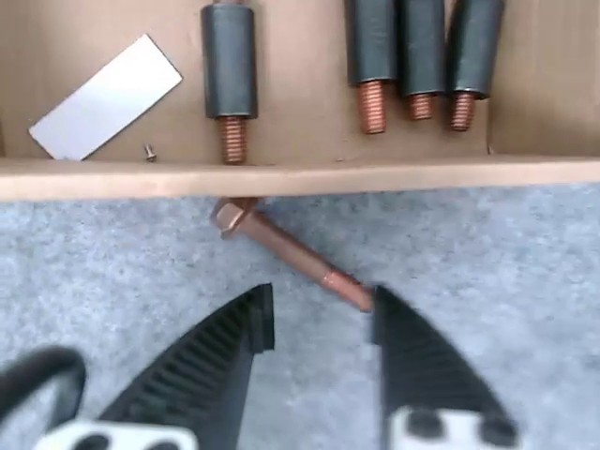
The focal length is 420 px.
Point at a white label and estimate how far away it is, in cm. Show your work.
Location: (106, 97)
Endpoints: (48, 152), (165, 55)
Apparent size = sqrt((165 - 48)**2 + (152 - 55)**2) = 152 px
Actual size ~ 5.1 cm
Depth = focal length * actual size / apparent size = 420 * 5.1 / 152 = 14.1 cm
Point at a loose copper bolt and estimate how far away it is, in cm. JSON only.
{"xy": [292, 254], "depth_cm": 15.7}
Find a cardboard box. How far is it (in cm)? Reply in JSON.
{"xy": [300, 177], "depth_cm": 9.6}
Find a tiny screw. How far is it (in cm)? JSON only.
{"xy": [151, 151], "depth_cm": 14.8}
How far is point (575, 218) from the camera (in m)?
0.198
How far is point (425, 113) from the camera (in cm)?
16.1
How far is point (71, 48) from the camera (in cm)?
13.9
